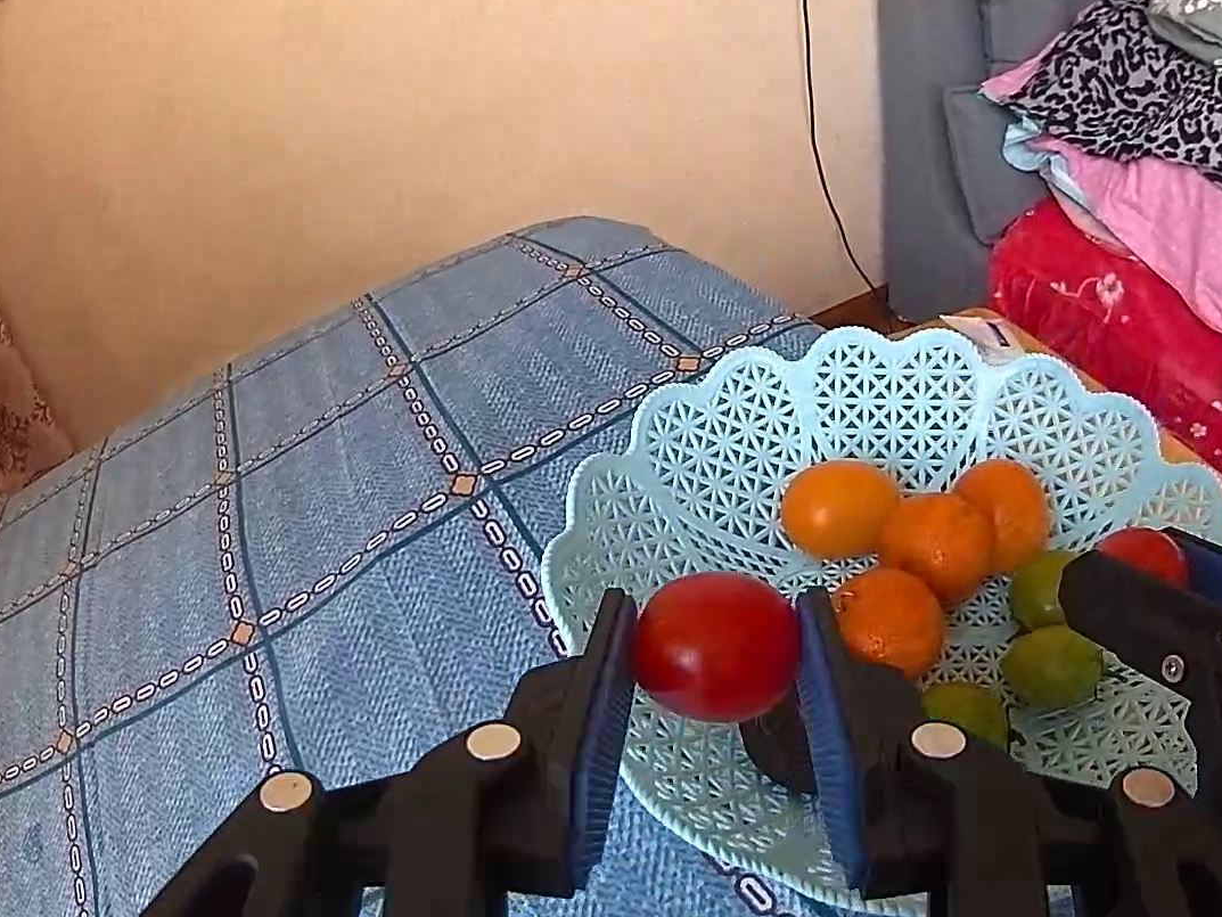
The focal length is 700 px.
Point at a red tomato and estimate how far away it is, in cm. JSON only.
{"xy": [719, 636], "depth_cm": 10.6}
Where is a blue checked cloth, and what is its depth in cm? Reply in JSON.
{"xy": [295, 570], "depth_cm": 27.5}
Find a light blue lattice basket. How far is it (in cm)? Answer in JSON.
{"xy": [694, 492], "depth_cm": 24.8}
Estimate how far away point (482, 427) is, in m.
0.323
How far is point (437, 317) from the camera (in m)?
0.424
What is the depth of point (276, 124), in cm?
81.2
